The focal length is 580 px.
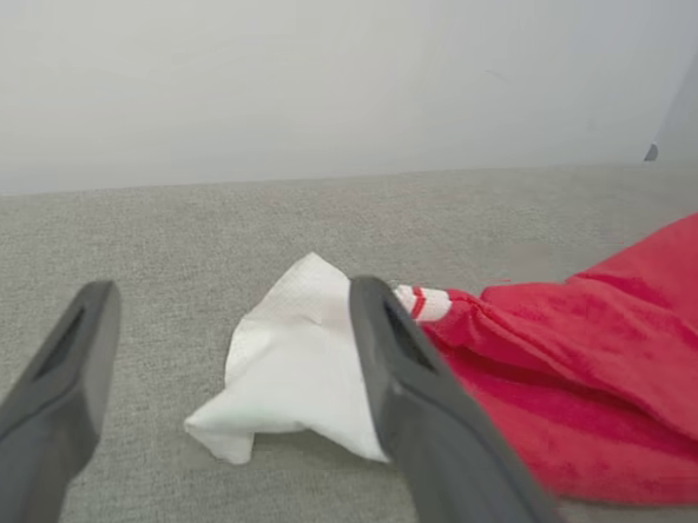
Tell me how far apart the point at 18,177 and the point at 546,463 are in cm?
47.9

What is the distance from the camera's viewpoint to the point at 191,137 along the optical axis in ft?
1.757

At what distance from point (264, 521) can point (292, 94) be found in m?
0.425

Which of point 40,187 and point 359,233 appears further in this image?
point 40,187

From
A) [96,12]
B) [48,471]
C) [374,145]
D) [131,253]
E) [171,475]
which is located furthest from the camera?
[374,145]

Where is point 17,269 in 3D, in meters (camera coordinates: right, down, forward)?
(-0.179, 0.006, 0.292)

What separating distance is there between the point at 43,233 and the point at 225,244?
110mm

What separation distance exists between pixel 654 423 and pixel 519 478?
20.5cm

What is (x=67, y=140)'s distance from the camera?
49.0 cm

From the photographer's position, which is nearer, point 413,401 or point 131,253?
point 413,401

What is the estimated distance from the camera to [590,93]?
69.0 centimetres

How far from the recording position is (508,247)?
1.115 feet

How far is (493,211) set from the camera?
0.371 m

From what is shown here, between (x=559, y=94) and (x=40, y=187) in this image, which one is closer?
(x=40, y=187)

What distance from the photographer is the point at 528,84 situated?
648mm

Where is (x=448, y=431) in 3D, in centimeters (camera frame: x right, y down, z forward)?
(1.1, 2.0, 7.5)

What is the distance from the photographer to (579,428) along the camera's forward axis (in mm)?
245

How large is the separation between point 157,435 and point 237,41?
38.1 cm

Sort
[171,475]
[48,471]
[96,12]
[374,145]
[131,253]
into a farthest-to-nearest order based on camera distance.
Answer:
[374,145], [96,12], [131,253], [171,475], [48,471]

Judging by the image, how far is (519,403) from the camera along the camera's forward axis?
25.0 cm

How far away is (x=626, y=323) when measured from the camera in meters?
0.282

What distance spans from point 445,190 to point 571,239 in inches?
3.13

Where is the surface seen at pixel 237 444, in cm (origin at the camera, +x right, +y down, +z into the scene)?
(-4.2, 6.9, 22.2)
